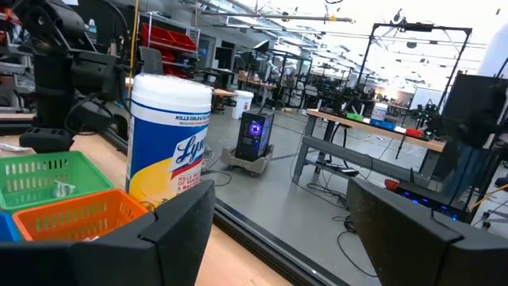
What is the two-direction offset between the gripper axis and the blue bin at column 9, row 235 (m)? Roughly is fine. Move the gripper 0.25 metres to the left and 0.12 metres down.
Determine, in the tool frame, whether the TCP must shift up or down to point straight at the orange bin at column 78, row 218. Go down.
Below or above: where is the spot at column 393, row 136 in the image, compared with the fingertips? The spot at column 393, row 136 appears above the fingertips in the image.
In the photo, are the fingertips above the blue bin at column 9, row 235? Yes.
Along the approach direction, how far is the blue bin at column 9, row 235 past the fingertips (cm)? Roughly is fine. About 11 centimetres.
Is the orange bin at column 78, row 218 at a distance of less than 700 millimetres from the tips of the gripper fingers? Yes
